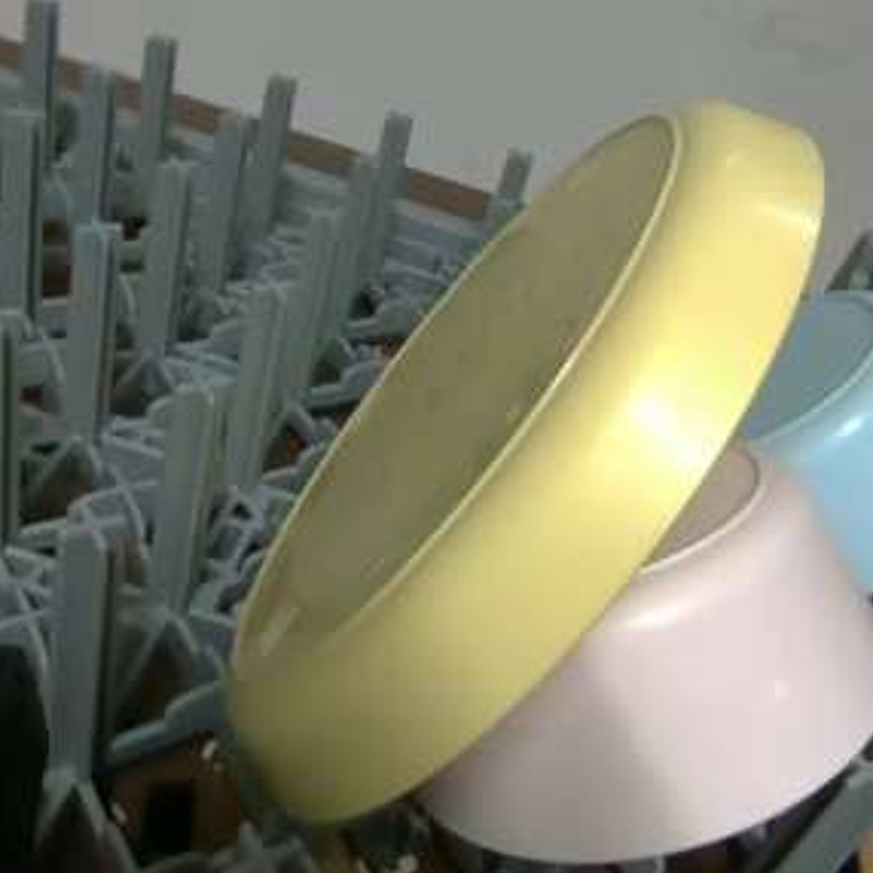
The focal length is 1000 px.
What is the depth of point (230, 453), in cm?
31.1
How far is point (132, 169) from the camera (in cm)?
45.4
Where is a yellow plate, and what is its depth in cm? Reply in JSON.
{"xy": [526, 447], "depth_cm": 14.8}
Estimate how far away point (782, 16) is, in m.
0.545
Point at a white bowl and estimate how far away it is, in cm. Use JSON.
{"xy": [709, 706], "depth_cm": 18.7}
